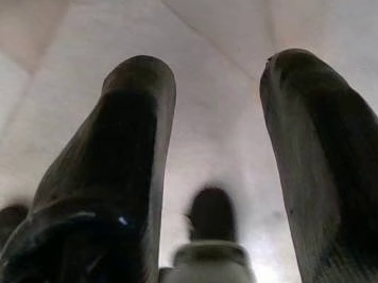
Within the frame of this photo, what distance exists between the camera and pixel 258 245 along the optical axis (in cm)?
65.4

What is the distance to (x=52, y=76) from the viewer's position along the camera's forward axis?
2.271 feet

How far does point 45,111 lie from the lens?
0.692 meters

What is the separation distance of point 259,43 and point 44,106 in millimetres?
357

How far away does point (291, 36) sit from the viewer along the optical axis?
655 mm

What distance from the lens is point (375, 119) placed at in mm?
80

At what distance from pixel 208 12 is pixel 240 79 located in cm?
11.8

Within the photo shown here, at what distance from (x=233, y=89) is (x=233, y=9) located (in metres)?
0.126

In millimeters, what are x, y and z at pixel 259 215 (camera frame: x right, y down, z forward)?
(108, 111, 655)

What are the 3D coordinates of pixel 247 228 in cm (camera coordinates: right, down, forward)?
(9.0, 13.0, 65.7)

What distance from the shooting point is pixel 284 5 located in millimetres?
655

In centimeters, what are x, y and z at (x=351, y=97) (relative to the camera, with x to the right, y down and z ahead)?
(3.1, -0.8, 8.1)

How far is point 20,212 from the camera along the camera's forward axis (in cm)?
69.6

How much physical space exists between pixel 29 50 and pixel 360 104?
2.287ft

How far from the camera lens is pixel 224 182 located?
66.3 centimetres

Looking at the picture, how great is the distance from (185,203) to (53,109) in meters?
0.256

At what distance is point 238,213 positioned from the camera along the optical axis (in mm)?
660

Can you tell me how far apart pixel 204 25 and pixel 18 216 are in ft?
1.367
